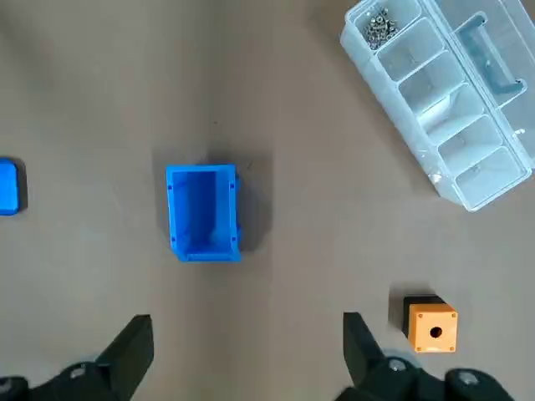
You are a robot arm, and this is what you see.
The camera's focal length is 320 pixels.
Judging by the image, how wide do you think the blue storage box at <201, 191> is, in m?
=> 0.111 m
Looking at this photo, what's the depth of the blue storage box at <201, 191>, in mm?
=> 607 mm
